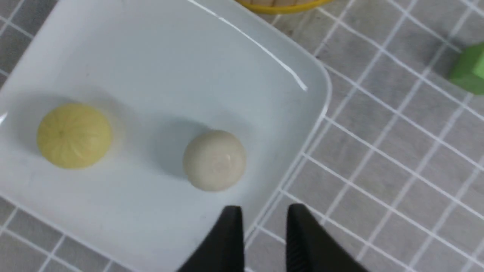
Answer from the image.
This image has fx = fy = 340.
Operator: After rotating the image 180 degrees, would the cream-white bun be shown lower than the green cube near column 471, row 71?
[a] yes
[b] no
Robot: b
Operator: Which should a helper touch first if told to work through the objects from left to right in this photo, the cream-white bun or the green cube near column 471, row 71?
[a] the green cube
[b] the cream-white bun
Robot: b
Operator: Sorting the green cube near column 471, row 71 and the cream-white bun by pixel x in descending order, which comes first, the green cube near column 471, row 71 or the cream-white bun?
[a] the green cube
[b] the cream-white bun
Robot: a
